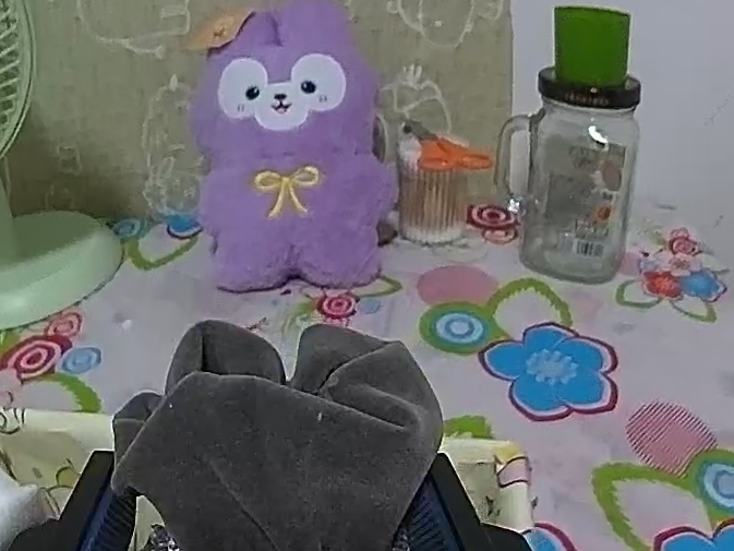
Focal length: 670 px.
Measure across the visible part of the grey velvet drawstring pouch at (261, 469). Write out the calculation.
Real size ≈ 4.9 cm
Endpoints: (114, 428), (406, 511)
Size in the image = √((406 − 114)² + (511 − 428)²) = 304 px
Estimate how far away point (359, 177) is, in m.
0.450
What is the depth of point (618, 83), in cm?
37.2
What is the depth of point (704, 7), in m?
0.446
